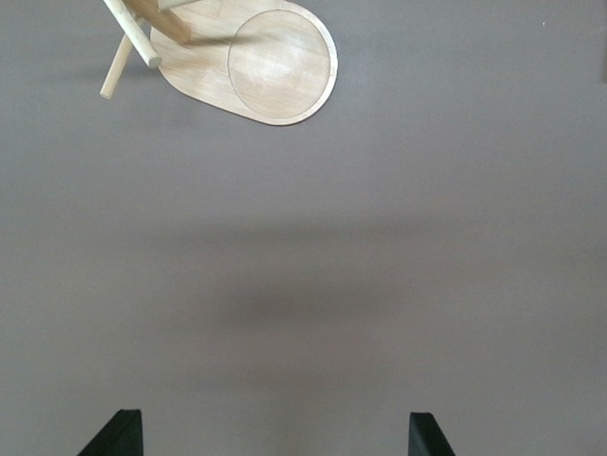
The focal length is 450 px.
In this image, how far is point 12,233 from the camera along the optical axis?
1.894ft

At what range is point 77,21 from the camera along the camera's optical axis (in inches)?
20.66

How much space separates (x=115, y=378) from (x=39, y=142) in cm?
32.7

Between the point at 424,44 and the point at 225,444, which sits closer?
the point at 424,44

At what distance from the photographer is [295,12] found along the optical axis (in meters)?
0.52

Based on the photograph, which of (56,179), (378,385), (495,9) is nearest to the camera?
(495,9)

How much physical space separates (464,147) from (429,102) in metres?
0.07

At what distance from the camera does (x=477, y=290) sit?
23.46 inches

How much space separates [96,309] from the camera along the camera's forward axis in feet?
1.97

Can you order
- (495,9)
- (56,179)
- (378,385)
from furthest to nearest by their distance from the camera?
(378,385), (56,179), (495,9)

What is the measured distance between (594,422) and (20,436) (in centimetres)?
84.0

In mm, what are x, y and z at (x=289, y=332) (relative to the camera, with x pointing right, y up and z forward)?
(-19, -143, 608)

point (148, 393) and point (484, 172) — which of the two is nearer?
point (484, 172)

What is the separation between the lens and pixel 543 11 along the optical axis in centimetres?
52.2

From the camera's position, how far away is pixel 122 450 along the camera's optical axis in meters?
0.13

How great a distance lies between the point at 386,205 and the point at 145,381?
41.1 cm

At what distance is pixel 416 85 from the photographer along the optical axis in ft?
1.77

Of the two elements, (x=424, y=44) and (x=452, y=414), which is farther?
(x=452, y=414)

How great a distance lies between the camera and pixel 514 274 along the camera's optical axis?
1.940ft

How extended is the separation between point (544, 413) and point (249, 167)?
1.786ft

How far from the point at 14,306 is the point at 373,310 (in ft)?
1.58

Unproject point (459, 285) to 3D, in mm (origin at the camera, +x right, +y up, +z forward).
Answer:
(207, -76, 594)

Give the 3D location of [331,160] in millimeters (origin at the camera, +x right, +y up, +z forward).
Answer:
(34, 82, 559)
